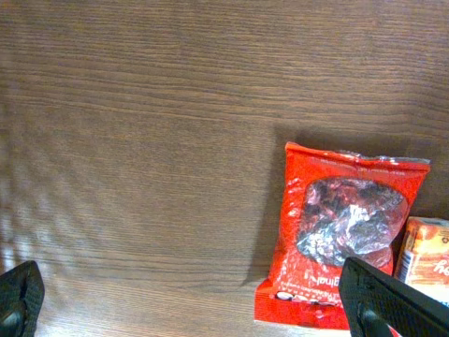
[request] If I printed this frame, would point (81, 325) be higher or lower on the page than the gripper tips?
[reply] Point (81, 325) is lower in the frame.
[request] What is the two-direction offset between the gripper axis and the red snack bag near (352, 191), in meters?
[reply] Aligning the claw with the red snack bag near (352, 191) in the gripper's own frame takes 0.127 m to the right and 0.051 m down.
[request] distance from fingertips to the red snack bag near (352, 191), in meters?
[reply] 0.196 m.
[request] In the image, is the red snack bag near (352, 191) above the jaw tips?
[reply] Yes.
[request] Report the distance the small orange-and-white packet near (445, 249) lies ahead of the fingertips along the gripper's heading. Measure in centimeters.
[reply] About 11.9 cm.
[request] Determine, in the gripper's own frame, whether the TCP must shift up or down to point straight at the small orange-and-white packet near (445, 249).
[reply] In the end effector's frame, the vertical direction toward the small orange-and-white packet near (445, 249) is down.
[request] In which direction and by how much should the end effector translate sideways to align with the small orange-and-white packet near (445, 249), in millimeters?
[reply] 203 mm to the right to line up with the small orange-and-white packet near (445, 249).
